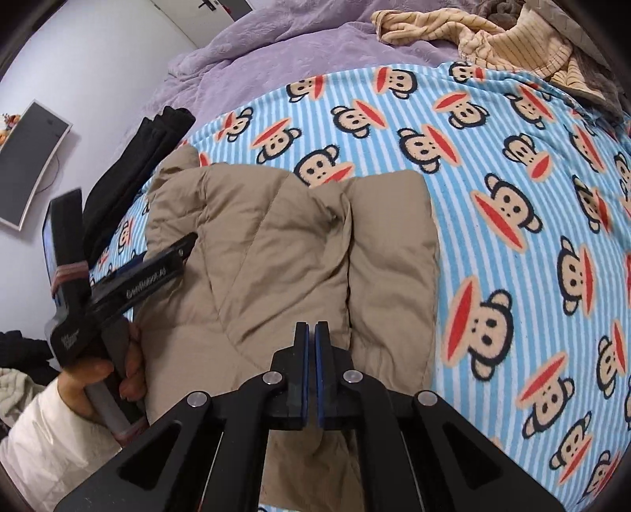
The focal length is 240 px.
| point (327,122) range from camera (millimetres) | 301 |
| greater camera distance (point (230,110), point (257,269)) | point (230,110) |
| point (324,452) depth from viewpoint (millimetres) | 114 |
| point (443,386) camera distance (millimetres) | 166 |
| viewer distance to point (146,206) (millimetres) | 415 |
| point (157,328) observed depth (millimetres) | 172 |
